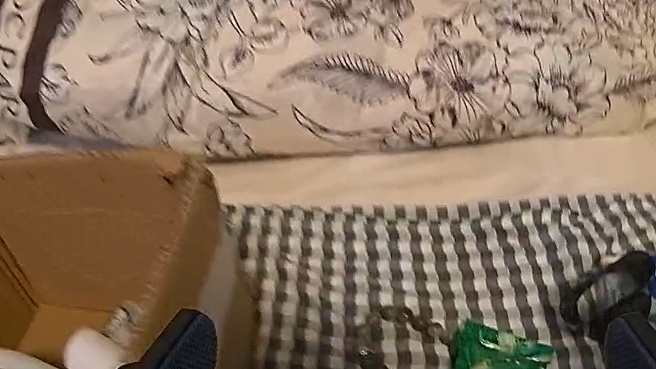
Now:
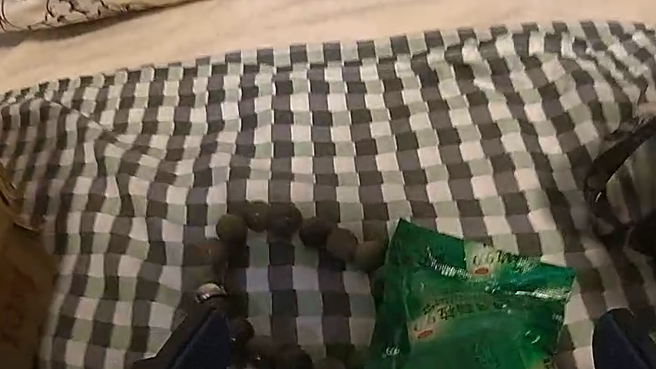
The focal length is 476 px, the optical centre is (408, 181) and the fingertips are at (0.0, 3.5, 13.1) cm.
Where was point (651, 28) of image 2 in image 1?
[625, 198]
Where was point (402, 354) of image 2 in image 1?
out of view
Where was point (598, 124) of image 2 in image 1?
[577, 268]
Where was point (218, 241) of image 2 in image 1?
[366, 325]
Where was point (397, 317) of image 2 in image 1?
[464, 366]
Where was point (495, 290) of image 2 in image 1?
[513, 355]
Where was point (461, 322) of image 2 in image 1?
[495, 367]
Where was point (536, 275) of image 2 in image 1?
[534, 349]
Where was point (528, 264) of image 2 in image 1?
[530, 343]
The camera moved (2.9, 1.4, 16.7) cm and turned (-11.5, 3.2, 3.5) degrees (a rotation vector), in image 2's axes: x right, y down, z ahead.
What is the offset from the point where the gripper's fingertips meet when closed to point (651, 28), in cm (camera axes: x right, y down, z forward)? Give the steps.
Same point in image 1: (625, 198)
Lens distortion: too large to triangulate
Depth ≈ 26.0 cm
Right of the camera ≈ 15.3 cm
Down from the camera ≈ -9.7 cm
From the fingertips = (right, down, depth) − fingertips = (15.3, -9.7, 26.0) − (0.0, 3.5, 13.1) = (15.3, -13.2, 12.9) cm
If I closed now, would that point be between the fingertips? no
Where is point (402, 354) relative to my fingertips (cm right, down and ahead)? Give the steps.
Same point in image 1: out of view, so can't triangulate
Depth ≈ 13.3 cm
Right of the camera ≈ -0.2 cm
Down from the camera ≈ 5.1 cm
From the fingertips = (right, down, depth) − fingertips = (-0.2, 5.1, 13.3) − (0.0, 3.5, 13.1) = (-0.2, 1.6, 0.2) cm
If I closed now, would that point be between the fingertips? maybe
